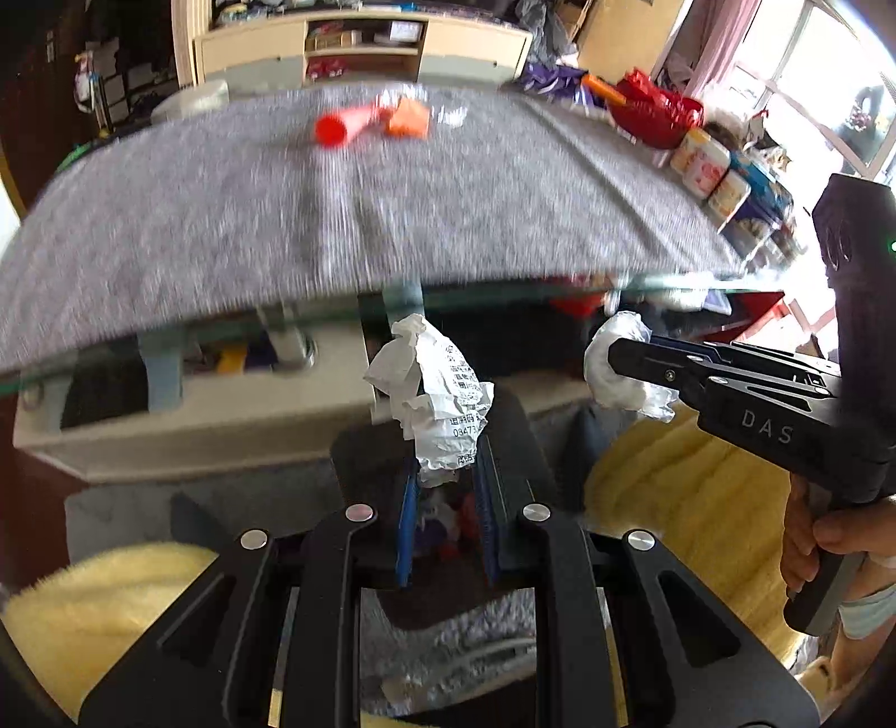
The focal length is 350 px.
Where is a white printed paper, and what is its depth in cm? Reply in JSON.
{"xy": [443, 420], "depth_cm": 10.7}
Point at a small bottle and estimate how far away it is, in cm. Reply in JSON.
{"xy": [695, 138], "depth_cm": 39.4}
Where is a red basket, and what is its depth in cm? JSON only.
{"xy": [648, 122], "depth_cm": 43.7}
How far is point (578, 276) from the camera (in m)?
0.230
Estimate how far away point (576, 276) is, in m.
0.230
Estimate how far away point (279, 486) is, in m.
0.453
